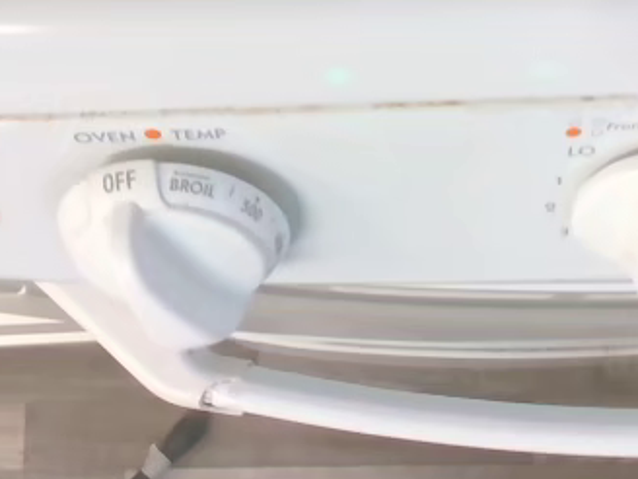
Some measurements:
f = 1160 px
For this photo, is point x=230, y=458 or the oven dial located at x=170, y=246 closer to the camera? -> The oven dial located at x=170, y=246.
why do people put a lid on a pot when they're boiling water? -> it traps the heat so the water boils faster.
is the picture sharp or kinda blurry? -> a bit blurry and very bright
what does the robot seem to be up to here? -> probably working a stove knob
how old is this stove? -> can't tell from a photo
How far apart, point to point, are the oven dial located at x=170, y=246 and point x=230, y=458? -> Approx. 90.4 cm.
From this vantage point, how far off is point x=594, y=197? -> Approx. 29.6 cm.
